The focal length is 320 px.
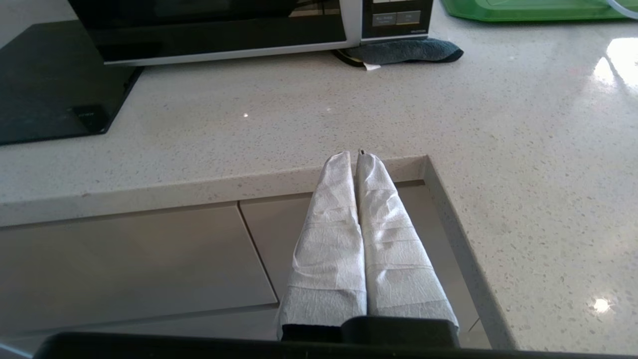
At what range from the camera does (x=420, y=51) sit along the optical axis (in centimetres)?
45.9

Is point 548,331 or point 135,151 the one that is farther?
point 135,151

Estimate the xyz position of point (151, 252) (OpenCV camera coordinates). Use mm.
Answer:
(-232, 99, 433)

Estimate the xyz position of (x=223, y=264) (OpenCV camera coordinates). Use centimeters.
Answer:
(-14.5, 12.4, 47.1)

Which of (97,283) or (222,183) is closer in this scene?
(222,183)

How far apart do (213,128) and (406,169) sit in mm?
243

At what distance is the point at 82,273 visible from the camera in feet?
1.480

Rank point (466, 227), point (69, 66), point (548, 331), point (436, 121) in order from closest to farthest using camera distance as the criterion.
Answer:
point (548, 331)
point (466, 227)
point (436, 121)
point (69, 66)

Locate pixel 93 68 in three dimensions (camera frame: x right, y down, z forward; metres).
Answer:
(-0.382, -0.187, 0.529)

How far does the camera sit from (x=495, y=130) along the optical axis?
367 millimetres

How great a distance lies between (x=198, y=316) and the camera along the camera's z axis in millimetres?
590

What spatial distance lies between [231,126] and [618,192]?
1.360 feet

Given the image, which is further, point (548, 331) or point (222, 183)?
point (222, 183)

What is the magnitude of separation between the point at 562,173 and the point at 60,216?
54.1 centimetres

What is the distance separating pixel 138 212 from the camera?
0.379 metres

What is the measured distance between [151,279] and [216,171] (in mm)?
252

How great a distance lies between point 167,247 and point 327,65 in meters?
0.349

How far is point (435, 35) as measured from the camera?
0.532 metres

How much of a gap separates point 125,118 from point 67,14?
0.570 metres

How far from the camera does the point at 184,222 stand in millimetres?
396

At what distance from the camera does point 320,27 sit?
1.465 feet

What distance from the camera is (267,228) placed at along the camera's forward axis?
0.418m

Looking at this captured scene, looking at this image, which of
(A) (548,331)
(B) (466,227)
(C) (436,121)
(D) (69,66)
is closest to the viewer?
(A) (548,331)
